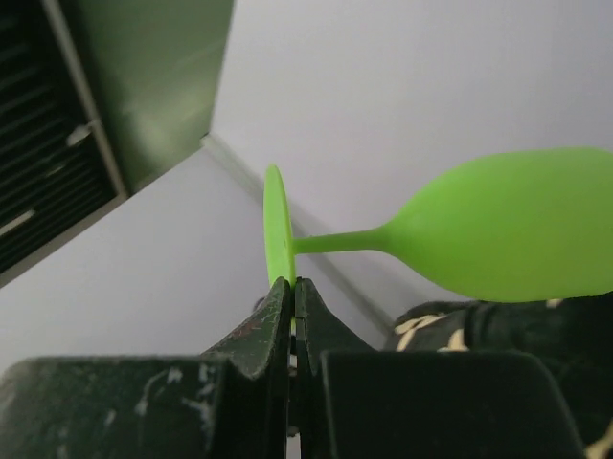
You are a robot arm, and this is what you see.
<question>Say whether the point at x=498, y=39 sits closer to the lens than the point at x=138, y=143 does. True or false?</question>
<answer>true</answer>
<question>how far away is the point at x=167, y=199 from the point at x=498, y=39
A rough figure will do. Answer in a sentence.</question>
<answer>The straight-line distance between the point at x=498, y=39 and the point at x=167, y=199 is 85 centimeters.</answer>
<question>Depth check: is the point at x=167, y=199 in front of the point at x=513, y=238 from the camera's point of view? True or false?</question>
<answer>false</answer>
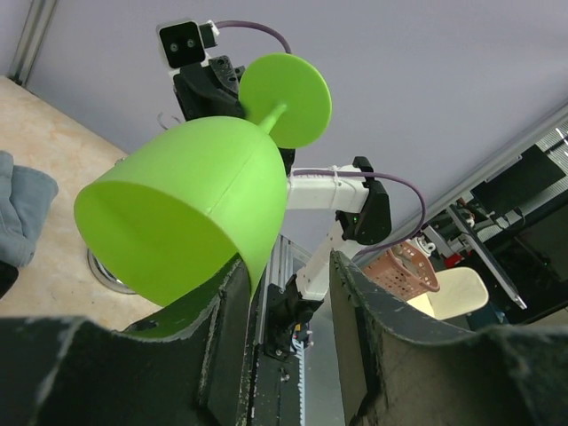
<question>Say whether the point at x=335, y=87 sits closer to the lens than the point at x=257, y=72 does. True or false?</question>
<answer>false</answer>
<question>how far away is the point at x=544, y=393 from the point at x=335, y=87
A rough figure will do. Answer in a sentence.</question>
<answer>The straight-line distance between the point at x=335, y=87 and the point at x=544, y=393 is 84 centimeters.</answer>
<question>Depth check: is the point at x=530, y=245 in front of the point at x=348, y=149 from the camera's point of view? True or false?</question>
<answer>false</answer>
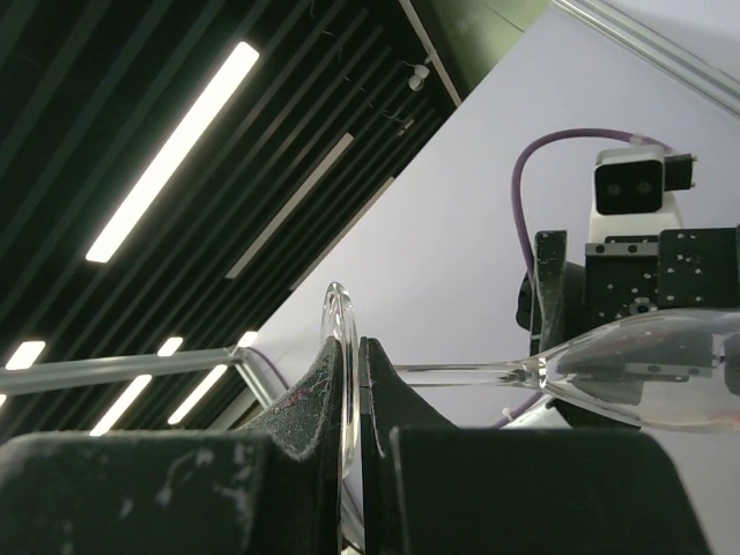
<question>Say whether the point at x=322, y=274 sits closer to the lens than the point at x=148, y=64 does. True or false?</question>
<answer>true</answer>
<question>how far away is the point at x=356, y=146 from the point at x=148, y=64
A rough figure will do. Answer in a sentence.</question>
<answer>The straight-line distance between the point at x=148, y=64 and the point at x=356, y=146 is 127 centimeters.</answer>
<question>Depth check: is the point at x=546, y=28 in front of the point at x=356, y=146 from the camera's point of view? True or false?</question>
<answer>true</answer>
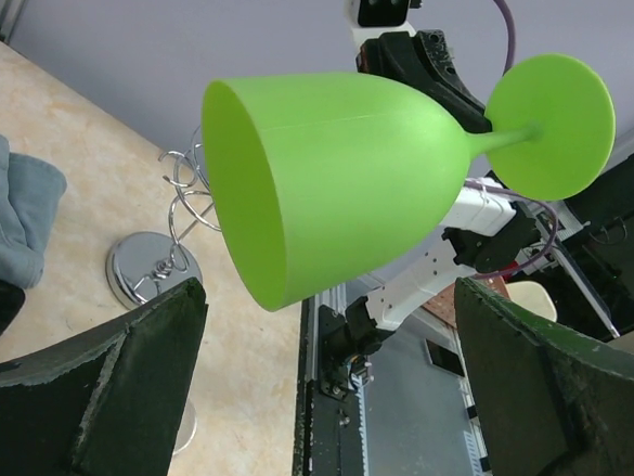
<question>Say whether the point at x=623, y=270 sits closer to the lens than the point at x=439, y=14 does. True or false?</question>
<answer>false</answer>
<question>how far away is the point at x=43, y=285 from the point at x=64, y=280
A rough figure will do. Answer in a sentence.</question>
<answer>The straight-line distance between the point at x=64, y=280 and the point at x=43, y=285 is 3 centimeters.</answer>
<question>Depth check: is the point at x=370, y=364 in front of the point at x=43, y=285 from the camera's point of view? True or false?</question>
<answer>false</answer>
